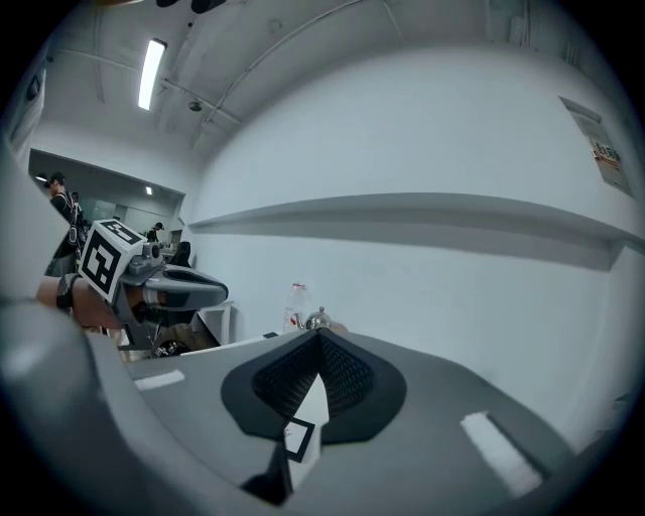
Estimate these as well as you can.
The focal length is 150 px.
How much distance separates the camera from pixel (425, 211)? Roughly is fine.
Seen from the camera, pixel (425, 211) lies at a depth of 559 millimeters.
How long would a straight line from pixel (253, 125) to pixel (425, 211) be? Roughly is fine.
The 3D distance between pixel (253, 125) and pixel (425, 211) comes to 2056 millimeters.
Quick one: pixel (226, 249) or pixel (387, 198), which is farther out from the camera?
Seen from the camera, of pixel (387, 198) and pixel (226, 249) the further one is pixel (226, 249).
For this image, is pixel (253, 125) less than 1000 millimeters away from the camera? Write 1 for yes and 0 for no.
0
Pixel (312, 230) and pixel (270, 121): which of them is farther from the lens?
Of the pair pixel (312, 230) and pixel (270, 121), the one farther out is pixel (270, 121).
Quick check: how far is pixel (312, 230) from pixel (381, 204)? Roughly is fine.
Between pixel (312, 230) and pixel (381, 204), the distance is 414 millimeters.
